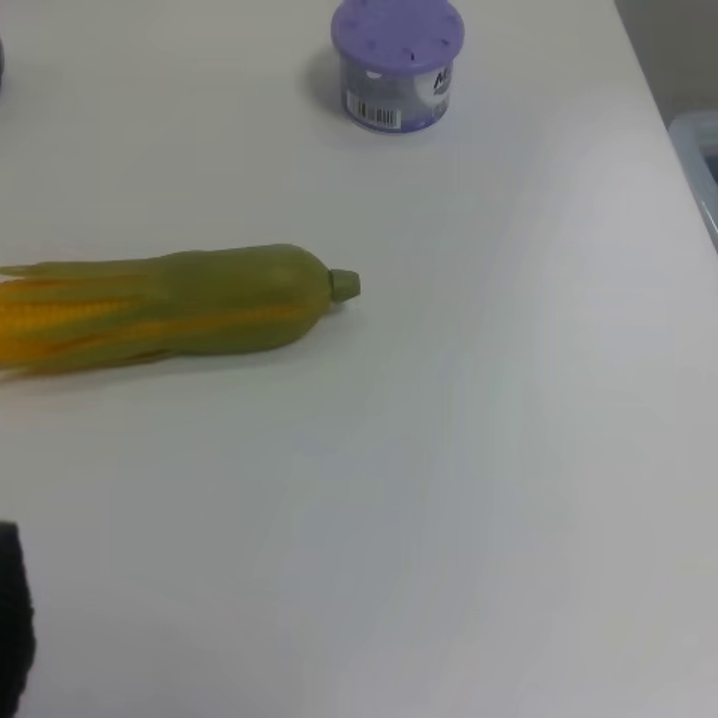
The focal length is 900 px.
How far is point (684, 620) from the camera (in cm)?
37.1
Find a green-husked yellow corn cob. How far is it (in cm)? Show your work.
Position in the image: (133, 305)
Opposite edges: (136, 258), (143, 361)
Span in pixels = sqrt((143 - 136)^2 + (361 - 258)^2) = 103 px
True span ≈ 5.0 cm
Distance from the camera = focal length * true span / span in pixels = 900 * 5.0 / 103 = 43.7 cm
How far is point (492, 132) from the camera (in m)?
0.553
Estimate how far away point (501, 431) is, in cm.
42.4
